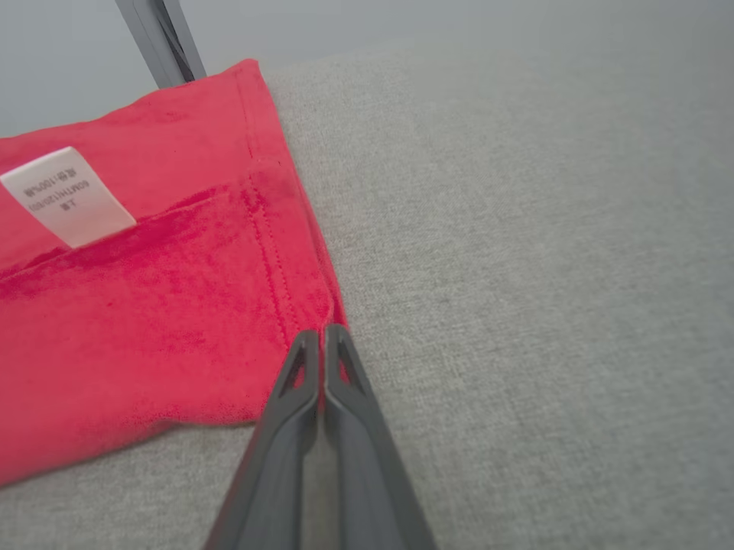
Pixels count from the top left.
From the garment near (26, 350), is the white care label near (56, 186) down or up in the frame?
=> Up.
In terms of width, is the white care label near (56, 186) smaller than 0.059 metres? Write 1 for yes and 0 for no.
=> 1
